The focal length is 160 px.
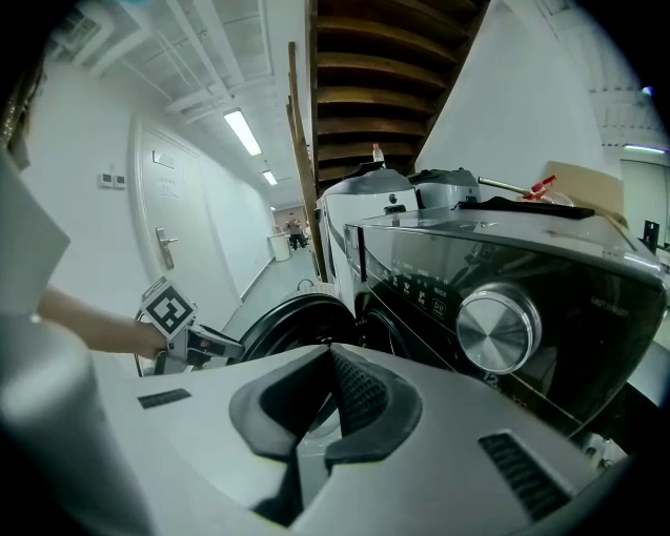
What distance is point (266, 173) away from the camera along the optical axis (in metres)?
3.219

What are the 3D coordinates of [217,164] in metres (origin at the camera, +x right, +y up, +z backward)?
(-1.809, 1.593, -1.839)

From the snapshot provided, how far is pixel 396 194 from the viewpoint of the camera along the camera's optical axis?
0.764 meters

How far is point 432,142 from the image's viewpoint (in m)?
1.259

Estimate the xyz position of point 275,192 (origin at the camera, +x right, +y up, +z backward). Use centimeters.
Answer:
(-172.7, 217.2, -416.8)

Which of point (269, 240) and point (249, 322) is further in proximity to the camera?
point (269, 240)

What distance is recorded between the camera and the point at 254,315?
5.494 ft

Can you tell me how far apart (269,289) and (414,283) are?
2.445 m

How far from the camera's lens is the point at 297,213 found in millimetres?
4507

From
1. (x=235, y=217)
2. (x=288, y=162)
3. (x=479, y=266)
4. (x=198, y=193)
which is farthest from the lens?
(x=288, y=162)

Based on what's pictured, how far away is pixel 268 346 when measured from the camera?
10.82 inches

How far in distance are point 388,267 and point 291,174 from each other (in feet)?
16.447

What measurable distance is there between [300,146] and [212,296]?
189.6 centimetres

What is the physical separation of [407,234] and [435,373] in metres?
0.154

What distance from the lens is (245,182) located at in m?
3.115

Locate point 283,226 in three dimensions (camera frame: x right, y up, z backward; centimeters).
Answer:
(-151.5, 122.2, -446.4)

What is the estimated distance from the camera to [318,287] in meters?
1.237

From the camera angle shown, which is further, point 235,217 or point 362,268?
point 235,217

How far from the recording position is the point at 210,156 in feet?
5.394

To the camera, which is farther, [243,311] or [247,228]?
[247,228]

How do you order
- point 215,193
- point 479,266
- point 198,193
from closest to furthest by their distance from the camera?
point 479,266 < point 198,193 < point 215,193

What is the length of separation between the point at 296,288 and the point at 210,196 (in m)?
1.736

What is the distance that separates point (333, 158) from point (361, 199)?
3.185ft
